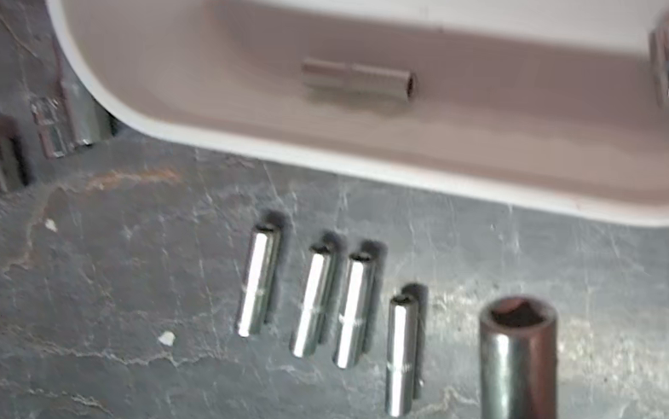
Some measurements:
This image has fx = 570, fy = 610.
Question: Is it the case that point <336, 86> lies farther from the camera than the long socket at <514, 361>?
Answer: yes

Question: What's the camera depth reading for point <607, 293> (inches)?
Answer: 8 inches

Question: Estimate how far point <143, 115> lies from the long socket at <514, 361> in the physical scene. Measure in inches.
Answer: 6 inches

